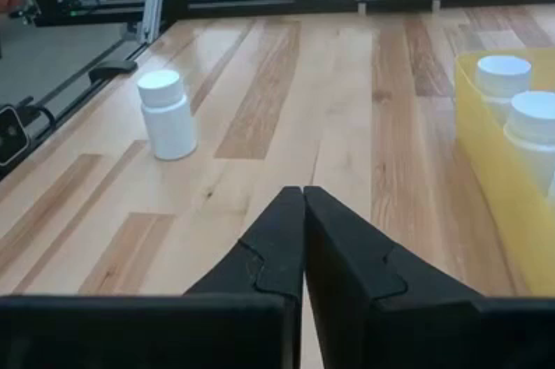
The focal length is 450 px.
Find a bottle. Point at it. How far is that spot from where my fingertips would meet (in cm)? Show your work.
Where the fingertips would meet: at (305, 202), depth ≈ 10.9 cm
Bottle: at (168, 118), depth ≈ 38.0 cm
Forward = object depth - fingertip depth = 38.0 - 10.9 = 27.1 cm
Right of the fingertips ≈ -8.9 cm
Down from the fingertips ≈ -2.5 cm
Distance = √(forward² + right² + down²) = √(27.1² + (-8.9)² + (-2.5)²) = 28.6 cm
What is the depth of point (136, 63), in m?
0.610
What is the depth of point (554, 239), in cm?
20.2
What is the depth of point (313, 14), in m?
0.714
